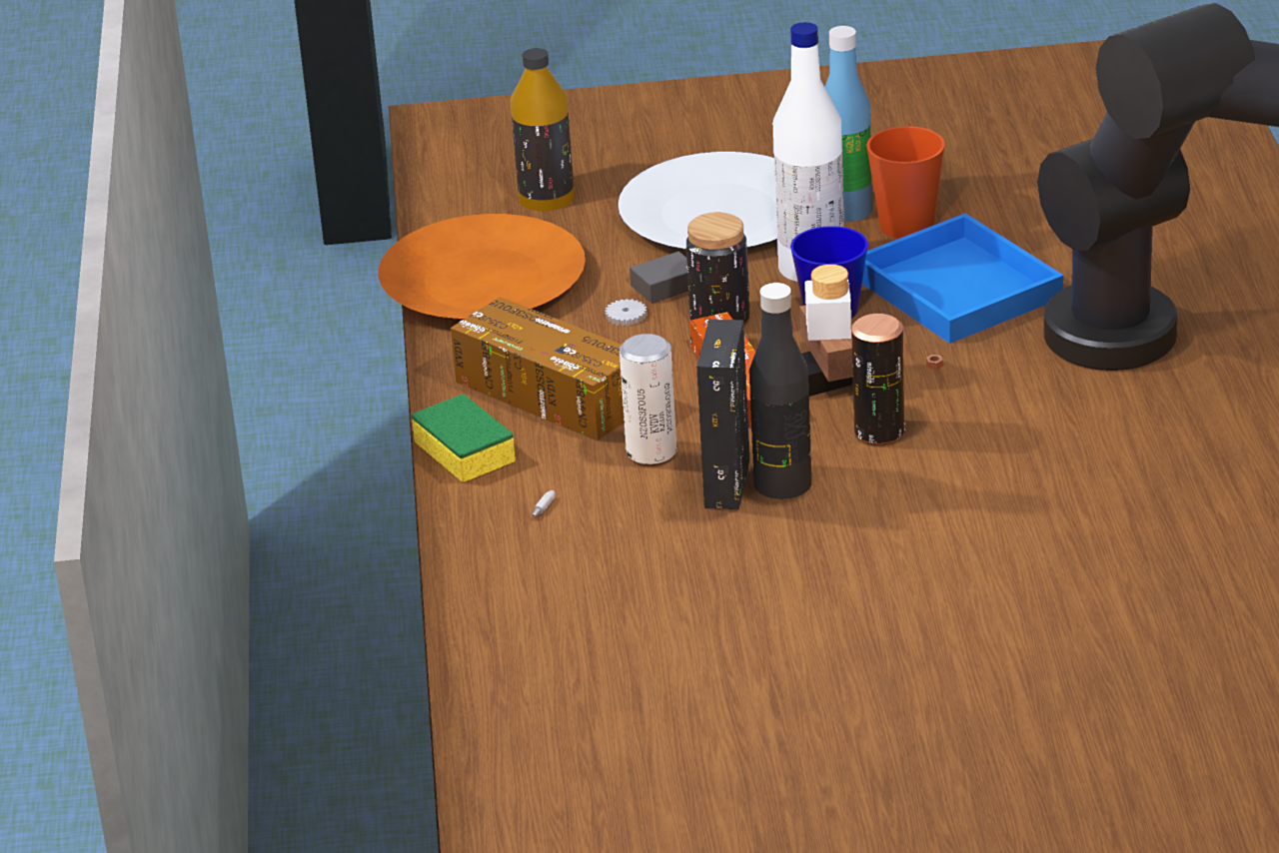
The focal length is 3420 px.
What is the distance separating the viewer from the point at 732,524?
3.479 metres

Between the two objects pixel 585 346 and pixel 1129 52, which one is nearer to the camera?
pixel 1129 52

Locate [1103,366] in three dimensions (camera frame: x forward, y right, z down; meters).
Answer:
(3.679, 0.499, -0.065)

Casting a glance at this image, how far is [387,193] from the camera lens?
5267mm

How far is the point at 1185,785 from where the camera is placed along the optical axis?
10.141ft

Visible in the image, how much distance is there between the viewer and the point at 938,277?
12.680 ft

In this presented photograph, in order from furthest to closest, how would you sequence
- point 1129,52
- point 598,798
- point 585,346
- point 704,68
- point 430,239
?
point 704,68 > point 430,239 > point 585,346 > point 1129,52 > point 598,798

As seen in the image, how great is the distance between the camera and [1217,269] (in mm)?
3852

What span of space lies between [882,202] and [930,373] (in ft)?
1.001

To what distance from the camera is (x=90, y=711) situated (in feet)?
9.027

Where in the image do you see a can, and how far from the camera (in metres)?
(878, 379), 3.539 metres

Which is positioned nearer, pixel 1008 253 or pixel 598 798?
pixel 598 798

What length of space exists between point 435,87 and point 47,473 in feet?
4.019

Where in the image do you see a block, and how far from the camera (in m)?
[827,317], 3.635 m

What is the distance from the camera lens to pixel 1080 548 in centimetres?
341.0

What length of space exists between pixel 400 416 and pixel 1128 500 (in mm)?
1617

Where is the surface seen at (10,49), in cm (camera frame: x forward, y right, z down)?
(592.0, -108.8, -65.3)

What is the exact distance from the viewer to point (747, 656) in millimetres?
3290

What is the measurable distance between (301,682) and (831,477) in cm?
105.1
